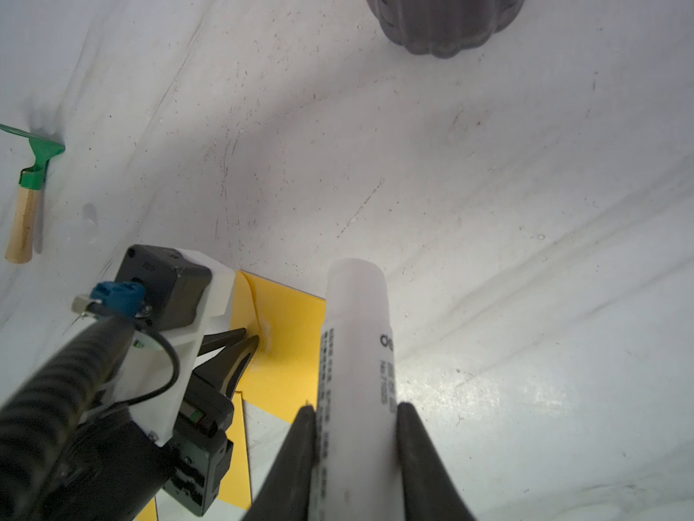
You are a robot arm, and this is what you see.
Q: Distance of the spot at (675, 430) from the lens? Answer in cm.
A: Roughly 16.3 cm from the viewpoint.
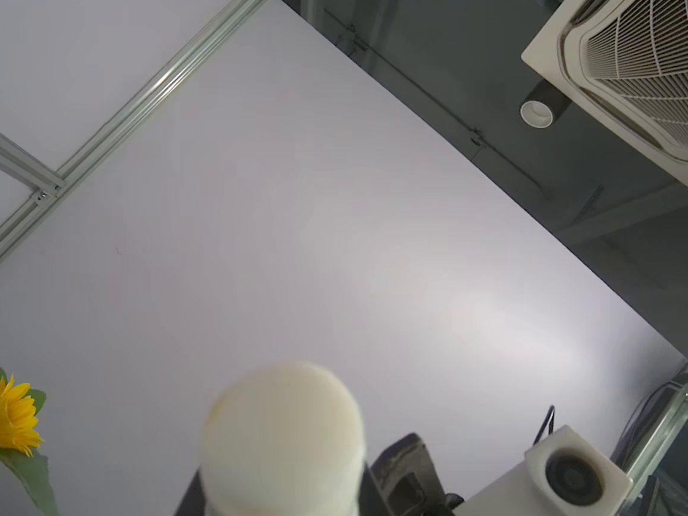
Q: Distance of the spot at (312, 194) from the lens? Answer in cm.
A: Roughly 74.9 cm from the viewpoint.
